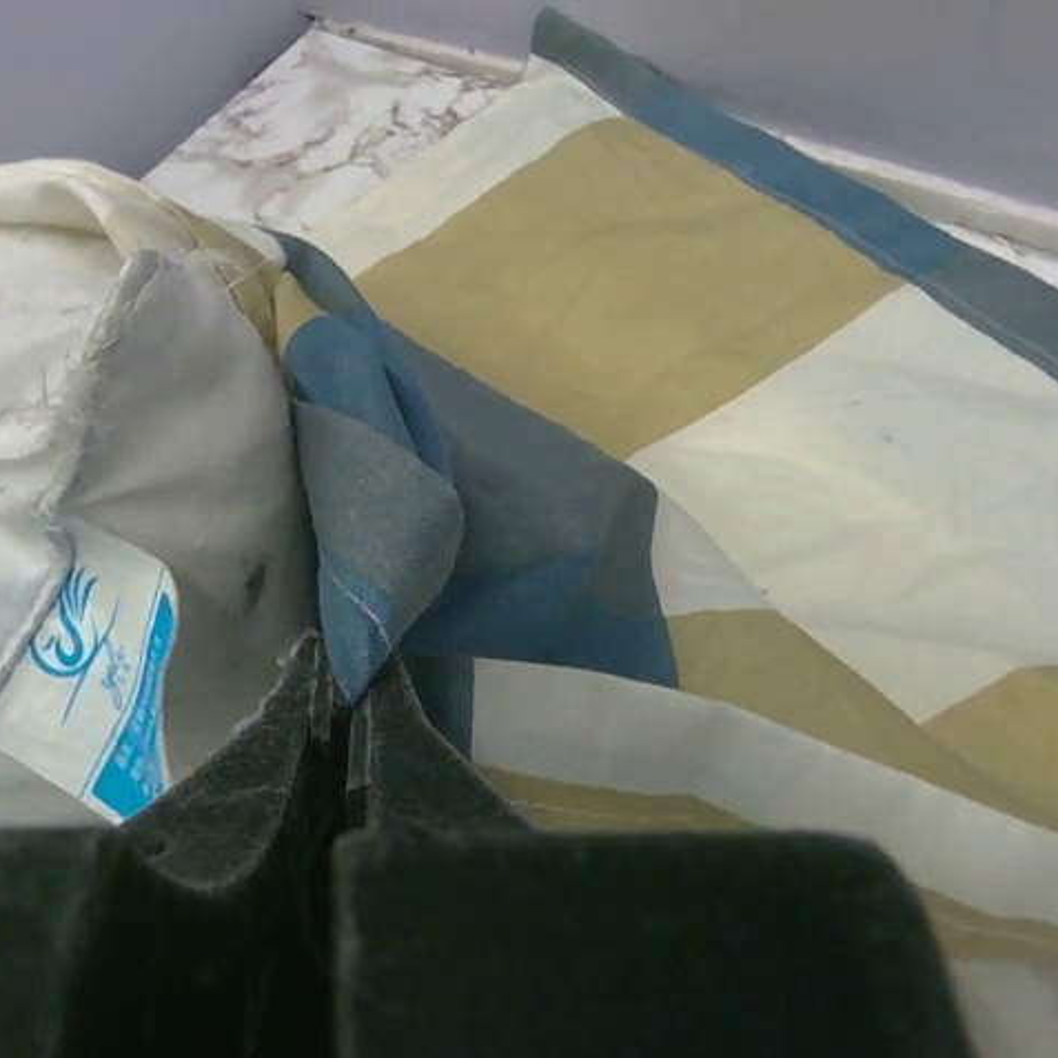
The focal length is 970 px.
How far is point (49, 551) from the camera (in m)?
0.146
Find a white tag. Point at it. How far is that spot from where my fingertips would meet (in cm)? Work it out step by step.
Where the fingertips would meet: at (357, 660), depth ≈ 14.9 cm
White tag: at (76, 719), depth ≈ 14.3 cm
Forward = object depth − fingertip depth = 14.3 − 14.9 = -0.6 cm
Right of the fingertips ≈ -4.2 cm
Down from the fingertips ≈ 0.8 cm
Total distance = √(forward² + right² + down²) = √((-0.6)² + (-4.2)² + 0.8²) = 4.3 cm
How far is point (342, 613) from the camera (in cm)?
13.1
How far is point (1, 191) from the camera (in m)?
0.179
